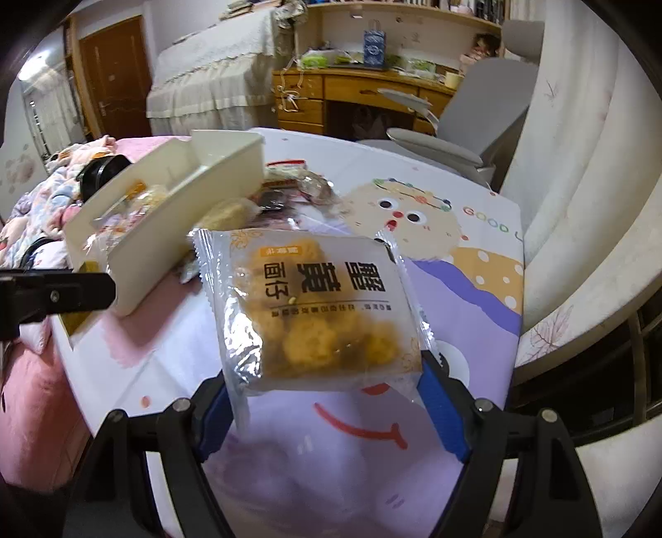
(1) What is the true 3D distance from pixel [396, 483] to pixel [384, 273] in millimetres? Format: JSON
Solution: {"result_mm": 168}
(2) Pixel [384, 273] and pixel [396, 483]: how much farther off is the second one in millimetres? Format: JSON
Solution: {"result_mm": 32}
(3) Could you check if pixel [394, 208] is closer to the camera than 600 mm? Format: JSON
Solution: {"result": true}
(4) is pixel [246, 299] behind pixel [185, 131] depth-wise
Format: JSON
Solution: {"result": false}
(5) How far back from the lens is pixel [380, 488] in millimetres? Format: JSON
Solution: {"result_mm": 149}
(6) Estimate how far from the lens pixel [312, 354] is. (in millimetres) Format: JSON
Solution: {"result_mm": 90}
